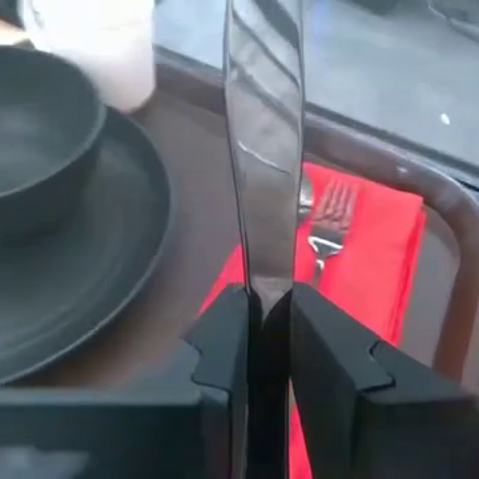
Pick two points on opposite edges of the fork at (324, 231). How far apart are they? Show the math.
Actual span ≈ 2.4 cm
Endpoints: (312, 228), (343, 238)
Span in pixels = √((343 − 312)² + (238 − 228)²) = 33 px
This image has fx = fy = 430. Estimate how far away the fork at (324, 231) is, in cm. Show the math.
Distance = focal length × actual span / span in pixels = 430 × 2.4 / 33 = 31.3 cm
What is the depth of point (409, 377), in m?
0.063
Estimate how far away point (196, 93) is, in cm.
40.5
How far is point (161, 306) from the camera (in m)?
0.277
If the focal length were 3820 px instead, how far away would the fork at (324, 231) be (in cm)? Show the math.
Distance = focal length × actual span / span in pixels = 3820 × 2.4 / 33 = 277.8 cm
